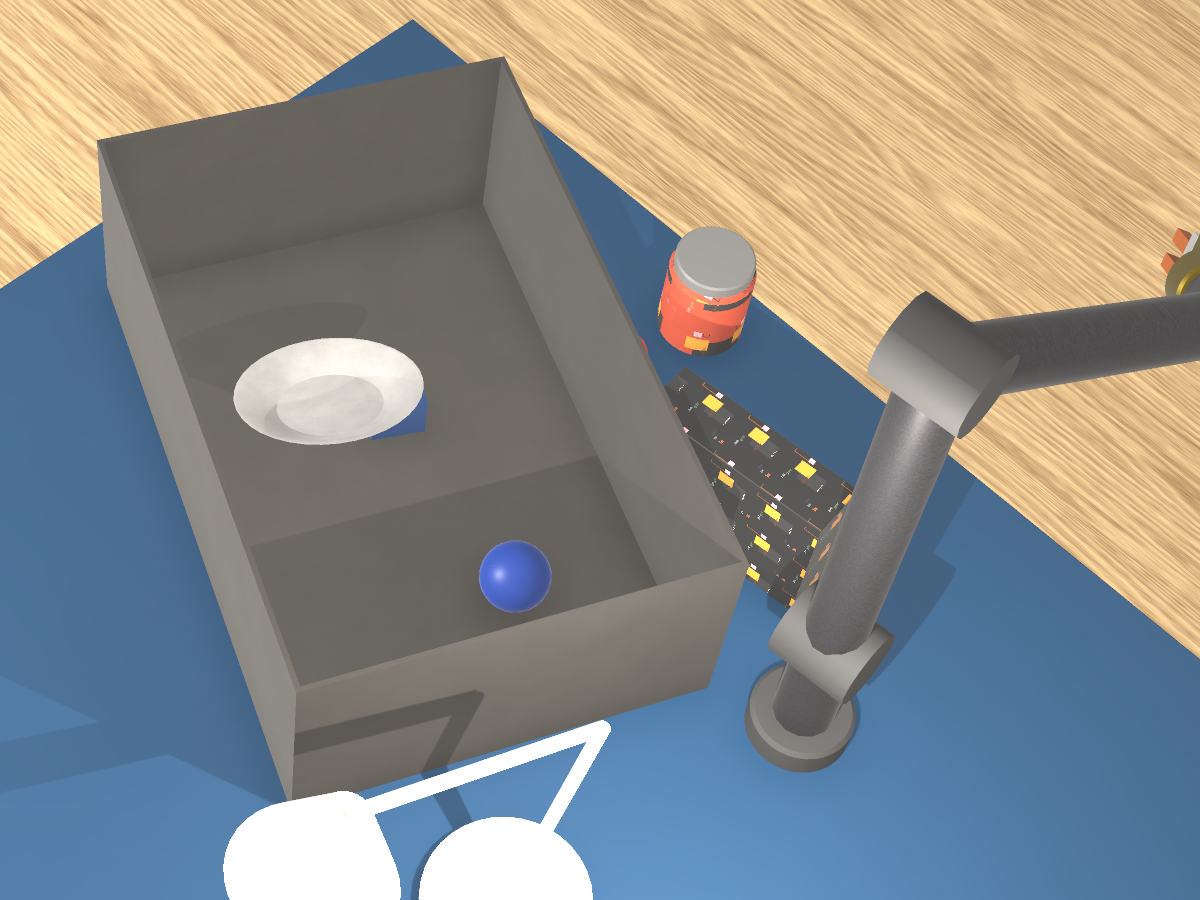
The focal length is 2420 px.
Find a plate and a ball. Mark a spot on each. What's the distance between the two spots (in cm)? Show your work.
Plate: pixel (328, 391), depth ≈ 230.0 cm
Ball: pixel (515, 576), depth ≈ 220.0 cm
Offset in the image plane ≈ 24.9 cm
Depth offset = 230.0 - 220.0 = 10.0 cm
Straight-line distance = √(offset in the image plane² + depth offset²) = √(24.9² + 10.0²) = 26.8 cm
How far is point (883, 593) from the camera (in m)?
1.98
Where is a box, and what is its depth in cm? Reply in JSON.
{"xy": [763, 488], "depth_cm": 219.1}
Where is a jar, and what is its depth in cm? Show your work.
Location: (707, 291)
Edges: (691, 354), (723, 228)
Apparent size = √((723 - 691)² + (354 - 228)²) = 130 px
Real size ≈ 13.2 cm
Depth = focal length × real size / apparent size = 2420 × 13.2 / 130 = 245.7 cm
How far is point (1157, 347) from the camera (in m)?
1.91
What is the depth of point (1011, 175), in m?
3.49
